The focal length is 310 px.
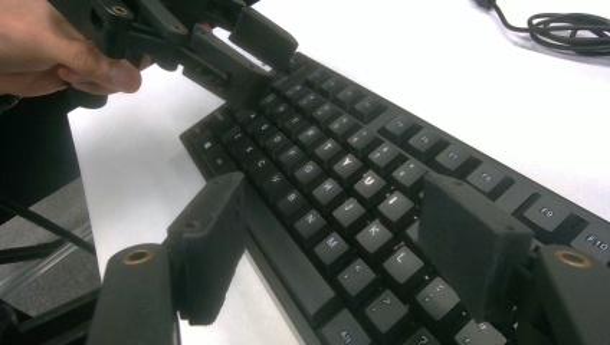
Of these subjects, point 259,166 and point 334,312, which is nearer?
point 334,312

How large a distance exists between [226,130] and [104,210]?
12.1cm

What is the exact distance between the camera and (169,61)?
149 millimetres

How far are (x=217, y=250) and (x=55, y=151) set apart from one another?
4.281 ft

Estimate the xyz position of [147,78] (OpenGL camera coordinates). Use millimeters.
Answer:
(-185, 111, -366)

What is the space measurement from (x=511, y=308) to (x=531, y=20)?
24.2 cm

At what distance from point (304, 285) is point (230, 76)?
4.21 inches

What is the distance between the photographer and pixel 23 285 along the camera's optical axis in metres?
1.066

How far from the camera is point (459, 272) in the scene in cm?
8.1

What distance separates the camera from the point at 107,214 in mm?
247

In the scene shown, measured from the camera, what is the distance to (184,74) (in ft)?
0.512

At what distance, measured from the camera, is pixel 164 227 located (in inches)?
8.73

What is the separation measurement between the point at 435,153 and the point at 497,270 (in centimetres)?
11.1

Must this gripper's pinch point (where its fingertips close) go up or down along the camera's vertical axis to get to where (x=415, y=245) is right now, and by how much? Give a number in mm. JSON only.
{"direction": "down", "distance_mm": 27}

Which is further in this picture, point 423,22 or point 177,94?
point 177,94

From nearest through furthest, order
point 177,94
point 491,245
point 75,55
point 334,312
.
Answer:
1. point 491,245
2. point 334,312
3. point 75,55
4. point 177,94

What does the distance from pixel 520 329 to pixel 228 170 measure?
17.9 centimetres

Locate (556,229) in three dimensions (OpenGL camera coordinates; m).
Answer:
(0.104, -0.023, -0.128)

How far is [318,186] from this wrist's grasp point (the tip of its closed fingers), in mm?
70

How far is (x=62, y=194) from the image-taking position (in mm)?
1344

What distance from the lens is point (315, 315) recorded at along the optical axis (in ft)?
0.454

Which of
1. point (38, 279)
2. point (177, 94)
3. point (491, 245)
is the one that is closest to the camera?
point (491, 245)

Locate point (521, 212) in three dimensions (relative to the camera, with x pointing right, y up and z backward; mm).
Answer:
(97, -18, -139)

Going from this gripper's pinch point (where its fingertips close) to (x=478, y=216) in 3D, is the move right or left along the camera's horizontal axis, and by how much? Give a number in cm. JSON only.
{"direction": "right", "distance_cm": 3.3}

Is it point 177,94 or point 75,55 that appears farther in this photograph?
point 177,94

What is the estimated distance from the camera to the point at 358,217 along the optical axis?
15.9 centimetres

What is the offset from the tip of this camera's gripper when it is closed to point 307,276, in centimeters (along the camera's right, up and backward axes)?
(-0.8, -4.4, -3.8)
